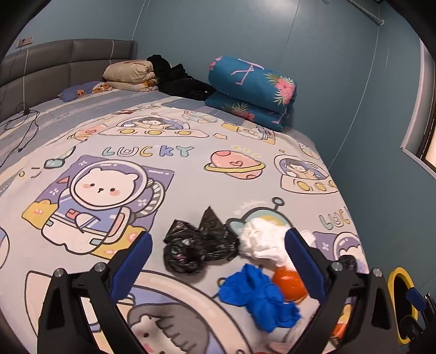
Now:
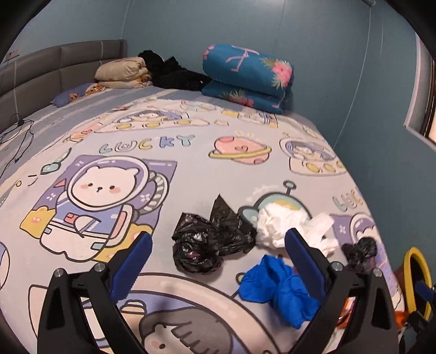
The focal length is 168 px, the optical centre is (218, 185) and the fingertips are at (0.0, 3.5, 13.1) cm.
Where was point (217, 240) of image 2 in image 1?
[203, 246]
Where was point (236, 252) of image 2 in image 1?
[220, 258]
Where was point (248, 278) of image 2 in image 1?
[228, 283]
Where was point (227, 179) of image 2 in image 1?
[219, 191]
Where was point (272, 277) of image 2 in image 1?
[249, 284]
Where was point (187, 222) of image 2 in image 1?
[178, 228]
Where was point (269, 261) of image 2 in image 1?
[248, 269]
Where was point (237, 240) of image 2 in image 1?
[221, 248]
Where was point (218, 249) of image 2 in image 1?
[204, 254]
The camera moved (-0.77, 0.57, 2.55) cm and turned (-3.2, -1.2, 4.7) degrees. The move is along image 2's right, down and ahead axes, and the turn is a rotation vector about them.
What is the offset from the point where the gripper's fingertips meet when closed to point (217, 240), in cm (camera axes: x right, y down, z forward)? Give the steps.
Same point in image 1: (203, 246)
Lens distortion: small
With the camera's turn undone = (203, 246) rotated by (3.2, 1.2, -4.7) degrees = (211, 236)
Parallax in x = 211 - 217 = -6 px, too small to triangulate
Estimated depth ≈ 16.9 cm
Right of the camera ≈ 0.0 cm
Down from the camera ≈ 5.8 cm
From the fingertips = (right, down, depth) - fingertips = (0.0, 5.8, 16.9) - (0.0, 3.5, 13.1) = (0.0, 2.3, 3.8) cm
If I closed now, would that point be between the fingertips? no
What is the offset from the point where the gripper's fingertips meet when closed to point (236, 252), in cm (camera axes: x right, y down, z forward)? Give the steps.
Same point in image 1: (220, 258)
Lens distortion: small
With the camera's turn undone = (220, 258) rotated by (3.2, 1.2, -4.7) degrees = (229, 247)
Parallax in x = 229 - 236 = -7 px, too small to triangulate
Estimated depth ≈ 19.5 cm
Right of the camera ≈ 2.3 cm
Down from the camera ≈ 8.3 cm
From the fingertips = (right, down, depth) - fingertips = (2.3, 8.3, 19.5) - (0.0, 3.5, 13.1) = (2.3, 4.8, 6.4) cm
If I closed now, would that point be between the fingertips? no
